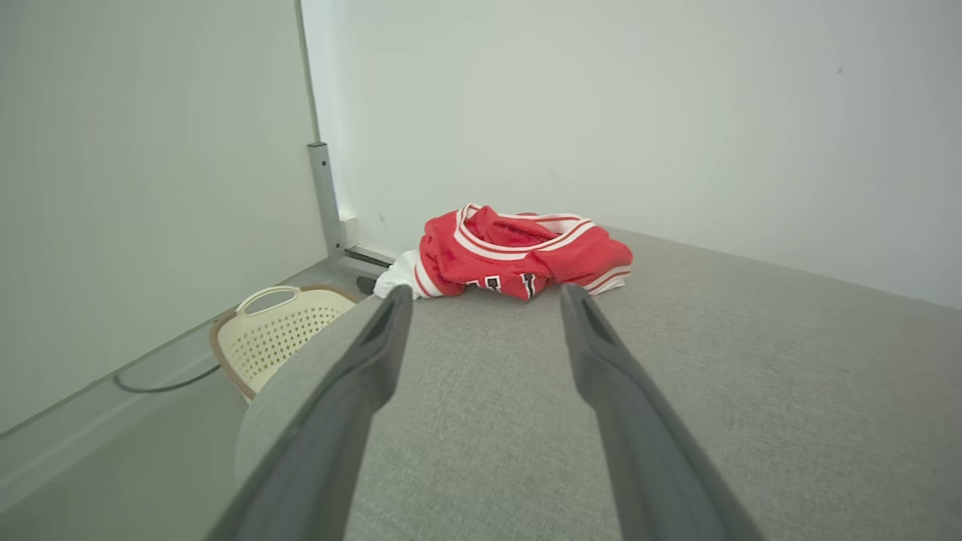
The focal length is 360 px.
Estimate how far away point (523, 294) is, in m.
0.331
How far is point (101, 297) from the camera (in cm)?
54.8
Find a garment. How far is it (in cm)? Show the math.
Pixel: (509, 254)
Edge pixels: (418, 250), (630, 253)
Apparent size = √((630 − 418)² + (253 − 250)²) = 212 px
Physical size ≈ 20.7 cm
Depth = focal length × physical size / apparent size = 360 × 20.7 / 212 = 35.2 cm
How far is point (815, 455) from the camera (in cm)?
21.6
